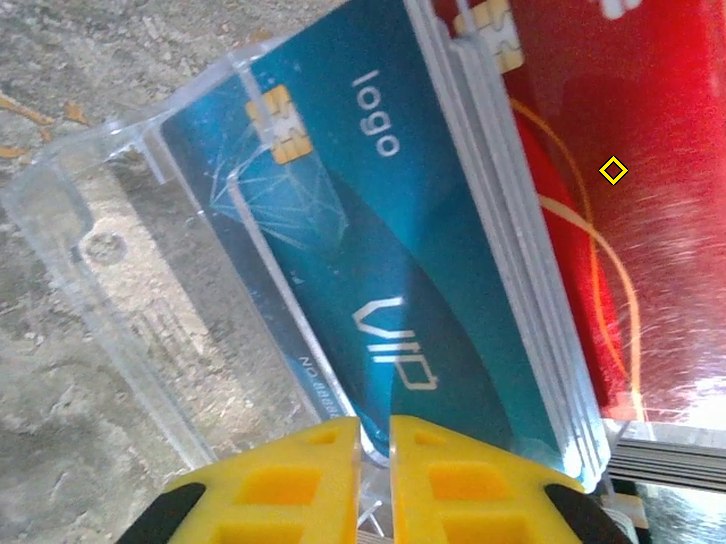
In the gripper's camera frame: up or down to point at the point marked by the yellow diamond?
Up
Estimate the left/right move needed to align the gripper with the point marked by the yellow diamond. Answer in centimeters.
Right by 3.7cm
